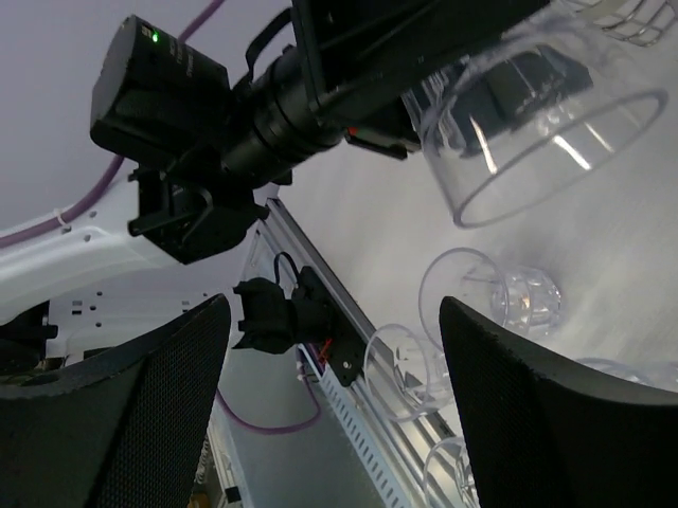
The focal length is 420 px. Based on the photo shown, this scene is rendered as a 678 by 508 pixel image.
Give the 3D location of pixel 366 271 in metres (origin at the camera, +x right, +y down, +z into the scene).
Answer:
(0.033, 0.023, 0.545)

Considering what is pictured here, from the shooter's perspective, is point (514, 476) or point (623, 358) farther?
point (623, 358)

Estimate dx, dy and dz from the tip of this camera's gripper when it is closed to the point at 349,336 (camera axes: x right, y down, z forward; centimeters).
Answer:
(1.4, 9.1, 40.0)

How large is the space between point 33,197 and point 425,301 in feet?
1.95

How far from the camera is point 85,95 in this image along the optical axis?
22.82 inches

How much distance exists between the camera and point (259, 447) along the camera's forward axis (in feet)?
2.48

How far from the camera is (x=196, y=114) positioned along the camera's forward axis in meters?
0.22

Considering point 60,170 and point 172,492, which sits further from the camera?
point 60,170

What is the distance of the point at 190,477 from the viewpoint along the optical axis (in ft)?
0.36

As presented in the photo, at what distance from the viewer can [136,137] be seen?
0.716ft

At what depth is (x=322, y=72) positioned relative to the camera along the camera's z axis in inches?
6.24

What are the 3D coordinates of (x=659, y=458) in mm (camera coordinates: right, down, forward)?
(40, 26, 51)

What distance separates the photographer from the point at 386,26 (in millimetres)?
155

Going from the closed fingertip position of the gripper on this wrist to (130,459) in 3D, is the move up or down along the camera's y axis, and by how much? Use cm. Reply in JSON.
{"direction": "down", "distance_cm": 2.2}

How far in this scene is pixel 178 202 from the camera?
0.917 feet

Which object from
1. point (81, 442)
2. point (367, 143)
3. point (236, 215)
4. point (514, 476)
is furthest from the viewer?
point (236, 215)

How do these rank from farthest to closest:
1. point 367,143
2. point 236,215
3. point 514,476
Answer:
1. point 236,215
2. point 367,143
3. point 514,476

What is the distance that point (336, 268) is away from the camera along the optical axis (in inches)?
23.70

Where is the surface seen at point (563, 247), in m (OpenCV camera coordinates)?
(0.180, -0.005, 0.334)

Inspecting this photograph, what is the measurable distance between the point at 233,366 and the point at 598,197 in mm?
775

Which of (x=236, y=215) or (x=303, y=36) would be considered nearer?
(x=303, y=36)

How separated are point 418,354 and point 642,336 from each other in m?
0.22

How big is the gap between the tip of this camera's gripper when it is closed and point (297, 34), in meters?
0.11

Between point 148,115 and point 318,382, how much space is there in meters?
0.49

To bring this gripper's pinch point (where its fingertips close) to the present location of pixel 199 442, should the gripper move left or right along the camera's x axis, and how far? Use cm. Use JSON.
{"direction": "left", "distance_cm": 3.7}

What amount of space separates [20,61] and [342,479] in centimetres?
69.0

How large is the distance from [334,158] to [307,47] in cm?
47.3
